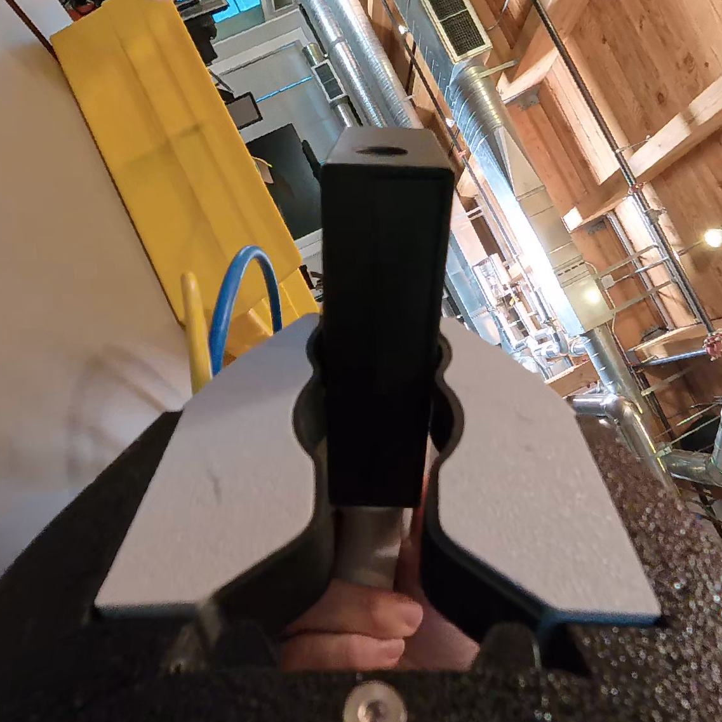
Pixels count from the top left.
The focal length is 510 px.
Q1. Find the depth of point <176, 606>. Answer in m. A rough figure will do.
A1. 0.06 metres or so.

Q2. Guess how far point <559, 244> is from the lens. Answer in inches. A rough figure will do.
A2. Maybe 153 inches.

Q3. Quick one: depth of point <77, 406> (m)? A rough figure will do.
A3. Looks like 0.19 metres.

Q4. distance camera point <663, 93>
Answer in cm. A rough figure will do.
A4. Close to 325 centimetres.

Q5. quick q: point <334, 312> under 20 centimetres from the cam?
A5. Yep.

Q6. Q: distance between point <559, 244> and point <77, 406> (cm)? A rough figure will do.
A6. Around 413 centimetres, point to point.

